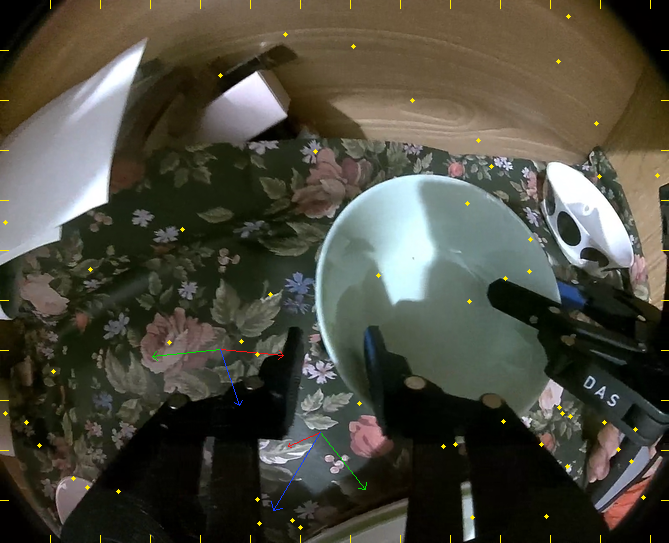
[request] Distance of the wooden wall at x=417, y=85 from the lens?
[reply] 167 mm
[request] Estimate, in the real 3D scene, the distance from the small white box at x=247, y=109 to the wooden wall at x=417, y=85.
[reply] 147 mm
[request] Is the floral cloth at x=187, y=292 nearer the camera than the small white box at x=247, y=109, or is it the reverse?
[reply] the small white box
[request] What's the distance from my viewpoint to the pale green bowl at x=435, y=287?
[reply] 164 mm
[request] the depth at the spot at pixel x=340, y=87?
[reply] 169 mm
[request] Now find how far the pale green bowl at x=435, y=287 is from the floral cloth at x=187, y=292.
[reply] 170 mm
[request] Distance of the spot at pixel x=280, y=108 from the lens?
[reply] 119 mm
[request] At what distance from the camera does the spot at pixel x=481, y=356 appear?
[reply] 135 mm
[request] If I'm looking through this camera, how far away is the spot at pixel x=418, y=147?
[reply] 205 mm
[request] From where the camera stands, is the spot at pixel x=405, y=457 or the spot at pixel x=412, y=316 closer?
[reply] the spot at pixel x=405, y=457
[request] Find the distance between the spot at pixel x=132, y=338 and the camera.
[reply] 137 mm
